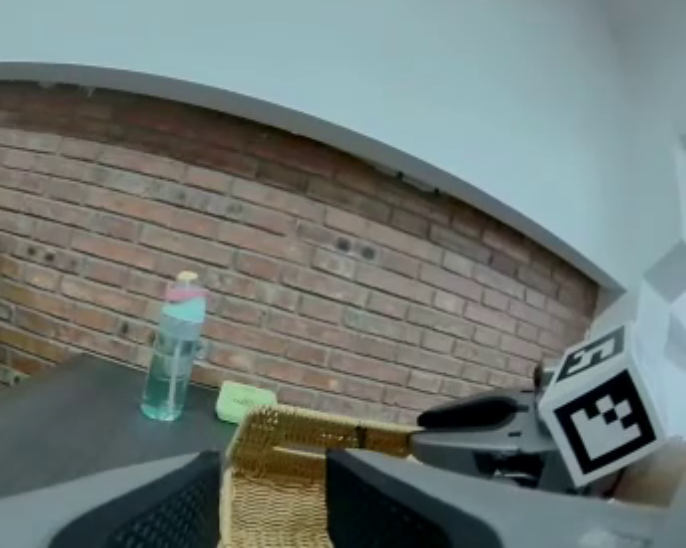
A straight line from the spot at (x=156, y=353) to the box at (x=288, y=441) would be 34cm long.
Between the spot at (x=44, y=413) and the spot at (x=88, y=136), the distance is 70cm.
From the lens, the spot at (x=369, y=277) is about 81cm away.
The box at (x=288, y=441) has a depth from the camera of 25cm.
